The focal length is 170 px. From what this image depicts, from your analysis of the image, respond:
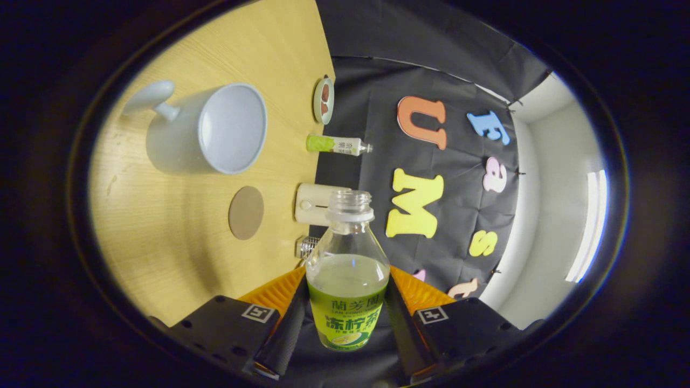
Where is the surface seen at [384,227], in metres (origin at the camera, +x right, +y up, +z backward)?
(0.165, -0.164, -0.803)

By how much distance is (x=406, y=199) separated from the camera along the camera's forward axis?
79.4 cm

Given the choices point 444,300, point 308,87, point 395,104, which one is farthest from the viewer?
point 395,104

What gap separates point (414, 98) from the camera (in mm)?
721

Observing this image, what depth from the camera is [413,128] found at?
74.8 centimetres

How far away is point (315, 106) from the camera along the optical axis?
51.4cm

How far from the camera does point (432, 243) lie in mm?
823

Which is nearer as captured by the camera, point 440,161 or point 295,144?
point 295,144

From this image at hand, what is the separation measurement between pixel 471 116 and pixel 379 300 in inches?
45.79

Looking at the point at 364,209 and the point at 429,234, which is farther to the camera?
the point at 429,234

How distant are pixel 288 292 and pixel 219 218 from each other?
190 millimetres

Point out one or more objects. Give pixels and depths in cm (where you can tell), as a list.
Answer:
- pale blue cup [208, 129]
- wooden table [161, 258]
- lemon-tea bottle [347, 279]: 9.7 cm
- round brown coaster [246, 213]: 27.2 cm

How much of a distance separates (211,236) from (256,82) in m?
0.310

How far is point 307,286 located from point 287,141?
0.394 m

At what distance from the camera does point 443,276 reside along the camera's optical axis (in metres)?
0.842

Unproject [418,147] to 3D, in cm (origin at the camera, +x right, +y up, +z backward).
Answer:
(33.3, 27.9, -76.4)

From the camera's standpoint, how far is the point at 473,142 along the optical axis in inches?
30.32

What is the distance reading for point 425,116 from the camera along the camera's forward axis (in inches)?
29.15
